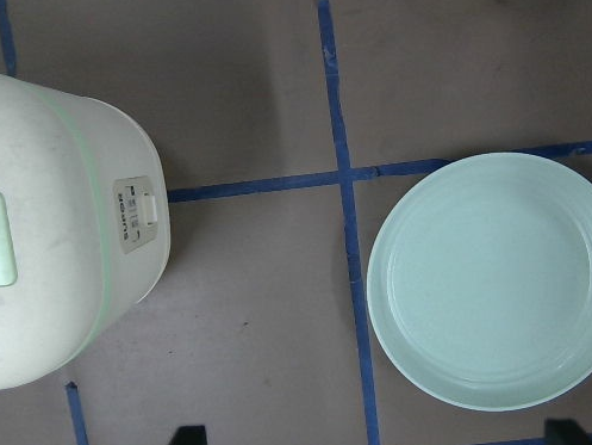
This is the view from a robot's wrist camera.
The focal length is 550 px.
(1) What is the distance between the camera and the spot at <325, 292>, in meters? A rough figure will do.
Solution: 0.44
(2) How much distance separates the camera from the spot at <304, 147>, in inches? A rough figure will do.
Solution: 17
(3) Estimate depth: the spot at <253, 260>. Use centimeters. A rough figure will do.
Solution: 44
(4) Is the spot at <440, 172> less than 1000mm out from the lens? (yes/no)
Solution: yes
